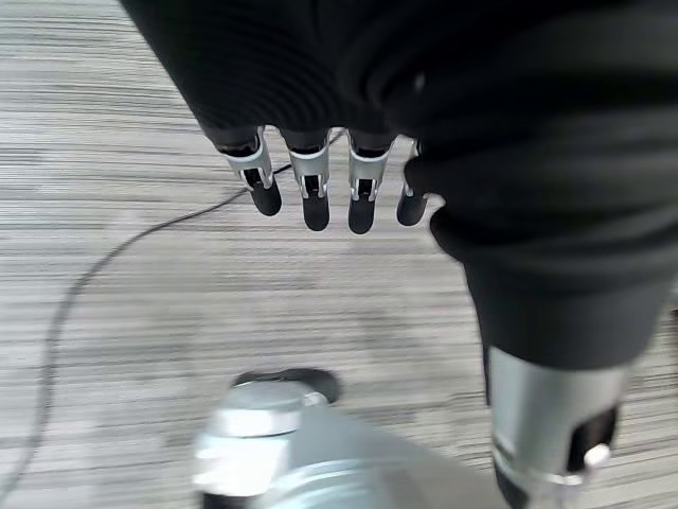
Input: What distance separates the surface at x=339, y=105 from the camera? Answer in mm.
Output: I'd say 82 mm.
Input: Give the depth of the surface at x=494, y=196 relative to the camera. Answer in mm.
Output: It's about 56 mm away.
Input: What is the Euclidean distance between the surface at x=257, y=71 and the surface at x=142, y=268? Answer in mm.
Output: 591 mm or so.
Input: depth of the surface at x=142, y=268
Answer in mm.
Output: The surface at x=142, y=268 sits about 563 mm away.
